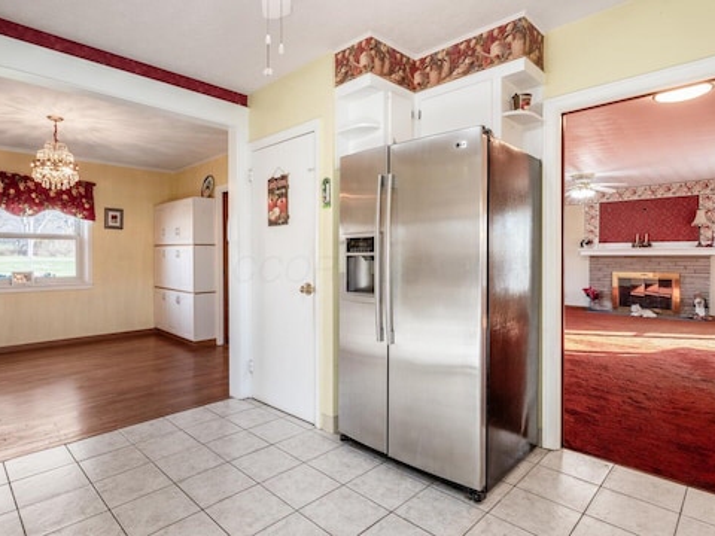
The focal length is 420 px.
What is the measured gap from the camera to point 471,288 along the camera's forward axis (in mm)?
2090

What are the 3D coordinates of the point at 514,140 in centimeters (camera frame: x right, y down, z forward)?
(96, -79, 267)

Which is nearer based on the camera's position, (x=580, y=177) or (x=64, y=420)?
(x=64, y=420)

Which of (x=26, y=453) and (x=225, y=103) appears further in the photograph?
(x=225, y=103)

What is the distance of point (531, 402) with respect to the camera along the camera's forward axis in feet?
8.48

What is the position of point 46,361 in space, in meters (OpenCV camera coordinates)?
(-3.58, 1.07, 4.55)

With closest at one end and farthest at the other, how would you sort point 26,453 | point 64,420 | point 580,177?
point 26,453, point 64,420, point 580,177

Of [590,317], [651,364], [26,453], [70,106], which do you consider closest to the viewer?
[26,453]

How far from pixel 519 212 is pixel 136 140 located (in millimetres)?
4294

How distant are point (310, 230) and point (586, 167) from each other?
17.9 ft

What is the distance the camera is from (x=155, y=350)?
16.9 ft

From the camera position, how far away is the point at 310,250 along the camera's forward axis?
3.01 m

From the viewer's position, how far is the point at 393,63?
2788 millimetres

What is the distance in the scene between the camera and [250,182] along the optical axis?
3.49 meters

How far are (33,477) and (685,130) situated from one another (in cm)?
662

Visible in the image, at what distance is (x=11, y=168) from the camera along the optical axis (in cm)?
490

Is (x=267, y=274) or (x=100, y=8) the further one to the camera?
(x=267, y=274)

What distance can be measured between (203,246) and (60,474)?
3612 millimetres

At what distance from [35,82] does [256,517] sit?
2.80 meters

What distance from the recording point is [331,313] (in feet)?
9.51

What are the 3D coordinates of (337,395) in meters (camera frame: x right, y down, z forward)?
(-0.15, 0.87, 2.87)

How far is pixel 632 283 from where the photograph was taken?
8.97 metres

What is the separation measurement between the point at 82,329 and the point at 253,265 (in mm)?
3664
